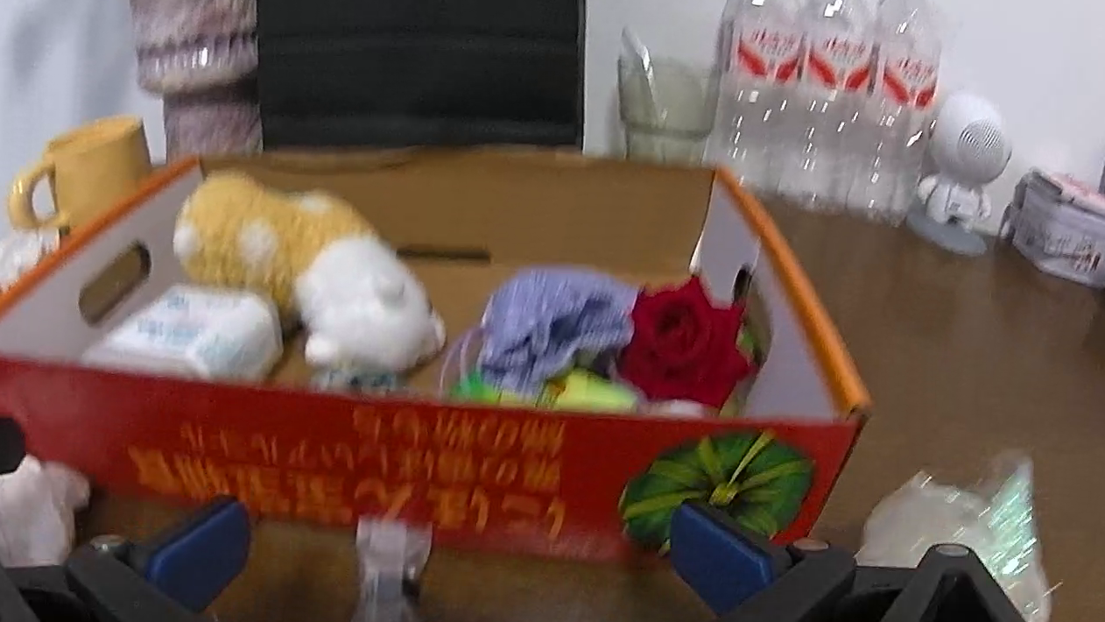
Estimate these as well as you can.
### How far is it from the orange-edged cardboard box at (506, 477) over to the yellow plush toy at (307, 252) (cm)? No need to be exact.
16 cm

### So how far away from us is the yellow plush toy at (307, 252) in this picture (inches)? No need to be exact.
11 in

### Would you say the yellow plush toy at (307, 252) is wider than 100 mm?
no

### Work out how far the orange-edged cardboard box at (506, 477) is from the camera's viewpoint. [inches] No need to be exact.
7 in

